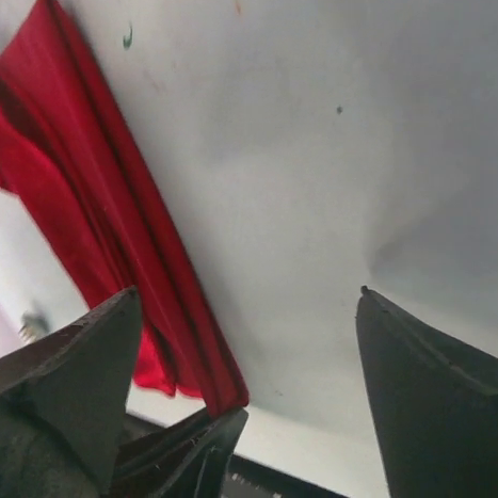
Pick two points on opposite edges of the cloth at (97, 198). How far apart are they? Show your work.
True size ≈ 23.3 cm
Edges: (1, 54), (237, 405)
Size in the image = sqrt((237 - 1)^2 + (405 - 54)^2) = 423 px
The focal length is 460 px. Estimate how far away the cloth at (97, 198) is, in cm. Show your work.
Distance = focal length * true size / size in the image = 460 * 23.3 / 423 = 25.3 cm
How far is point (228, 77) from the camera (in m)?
0.15
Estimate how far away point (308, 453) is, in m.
0.26
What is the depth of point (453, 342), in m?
0.10
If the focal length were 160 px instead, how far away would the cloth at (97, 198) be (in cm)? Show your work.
Distance = focal length * true size / size in the image = 160 * 23.3 / 423 = 8.8 cm
